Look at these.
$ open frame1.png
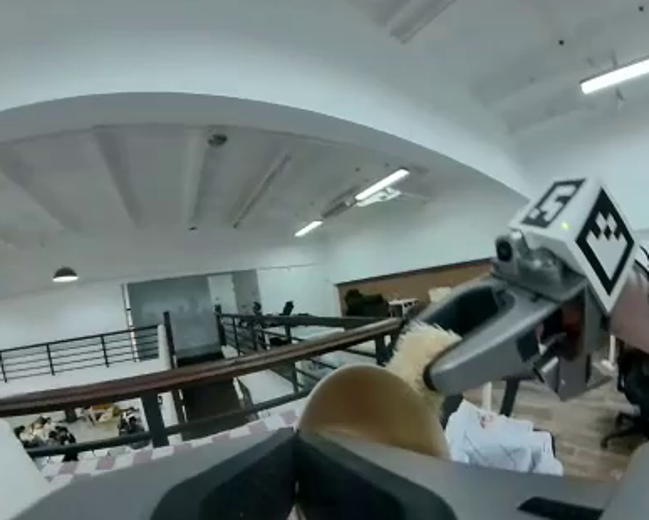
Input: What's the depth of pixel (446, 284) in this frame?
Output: 512 cm.
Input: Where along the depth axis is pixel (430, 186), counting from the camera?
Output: 534 cm.
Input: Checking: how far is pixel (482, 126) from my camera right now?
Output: 274 cm.
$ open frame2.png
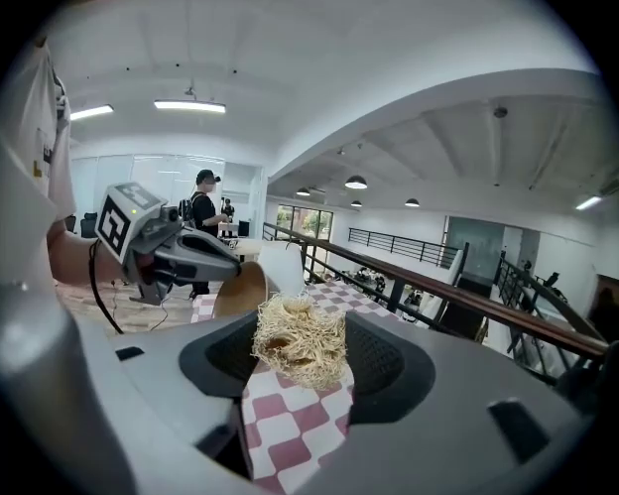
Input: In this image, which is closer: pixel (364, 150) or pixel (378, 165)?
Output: Pixel (364, 150).
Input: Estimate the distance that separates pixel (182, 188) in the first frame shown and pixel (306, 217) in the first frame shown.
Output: 330 cm.
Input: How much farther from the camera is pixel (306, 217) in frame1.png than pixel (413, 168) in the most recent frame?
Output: 273 cm.
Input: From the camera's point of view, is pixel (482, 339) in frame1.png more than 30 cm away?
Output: Nope.
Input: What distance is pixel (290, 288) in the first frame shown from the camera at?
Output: 693 cm.
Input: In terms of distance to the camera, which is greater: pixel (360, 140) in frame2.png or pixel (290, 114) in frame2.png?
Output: Pixel (360, 140) in frame2.png.
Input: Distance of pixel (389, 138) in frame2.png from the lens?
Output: 302 cm.
